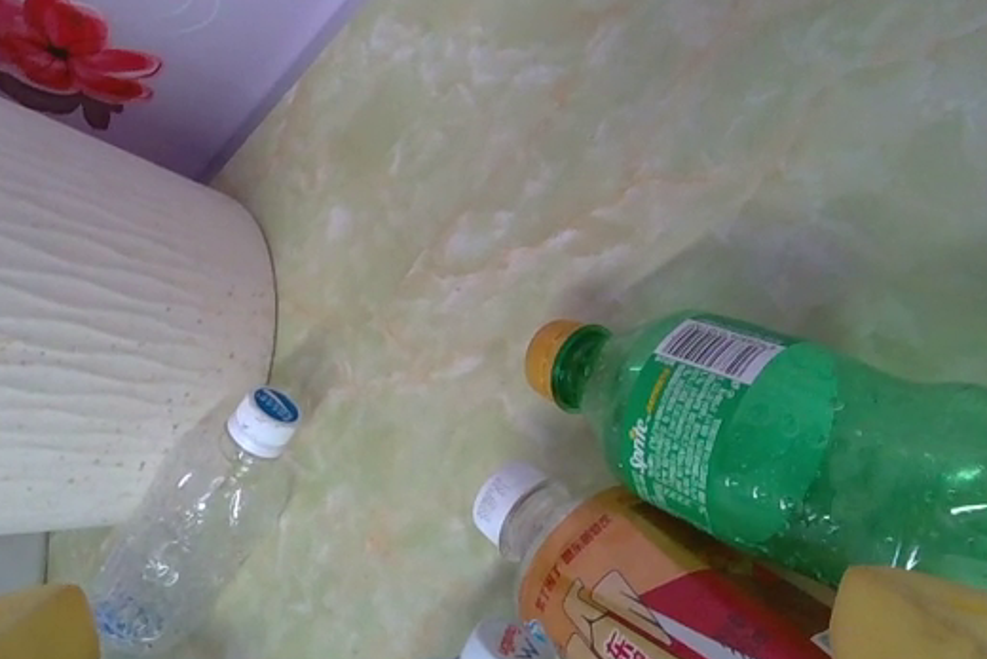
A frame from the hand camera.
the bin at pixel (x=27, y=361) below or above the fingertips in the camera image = Above
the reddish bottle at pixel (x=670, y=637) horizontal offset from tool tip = Right by 0.055 m
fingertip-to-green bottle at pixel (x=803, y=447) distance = 0.119 m
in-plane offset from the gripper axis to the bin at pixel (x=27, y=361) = Left by 0.188 m, then down by 0.079 m
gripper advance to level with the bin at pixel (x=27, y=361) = 0.218 m
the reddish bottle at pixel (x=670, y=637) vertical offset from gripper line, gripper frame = Down by 0.079 m
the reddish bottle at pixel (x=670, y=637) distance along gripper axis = 0.068 m
